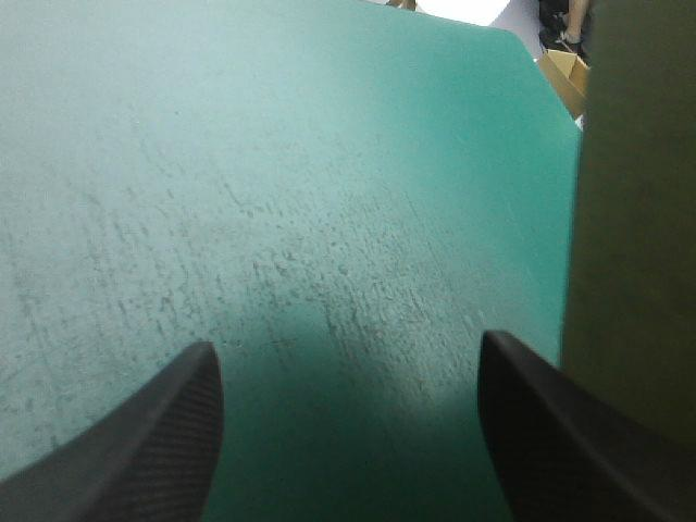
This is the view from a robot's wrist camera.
Query: what depth is the spot at pixel [166, 46] at
[centimeters] No need to be exact. Say it as you would aloud.
Result: forty-five centimetres
Query: what depth is the spot at pixel [510, 264] at
[centimeters] No need to be exact. Say it as you would aloud.
Result: fifty-eight centimetres
Query: what depth is the spot at pixel [108, 432] at
[centimeters] No need to be exact. Say it as you would aloud.
Result: eight centimetres
Query: what depth is the spot at pixel [444, 336] at
[centimeters] No need to be exact. Say it as you would aloud.
Result: forty-seven centimetres
Query: what depth is the spot at pixel [183, 169] at
[centimeters] No need to be exact. Say it as you would aloud.
Result: forty centimetres
